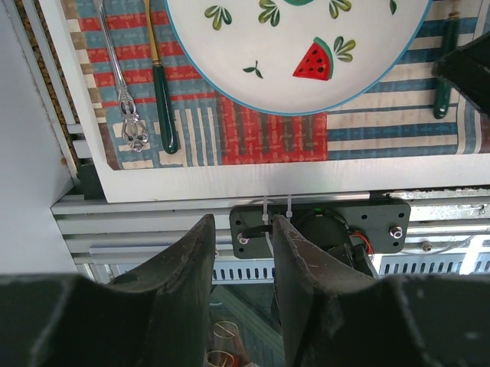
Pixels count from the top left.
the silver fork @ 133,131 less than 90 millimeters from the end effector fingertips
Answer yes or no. no
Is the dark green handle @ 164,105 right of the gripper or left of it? left
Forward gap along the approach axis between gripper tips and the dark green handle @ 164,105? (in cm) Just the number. 15.5
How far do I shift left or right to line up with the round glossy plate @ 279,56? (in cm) right: 3.1
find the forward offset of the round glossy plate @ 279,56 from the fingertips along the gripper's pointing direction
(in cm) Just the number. 16.8
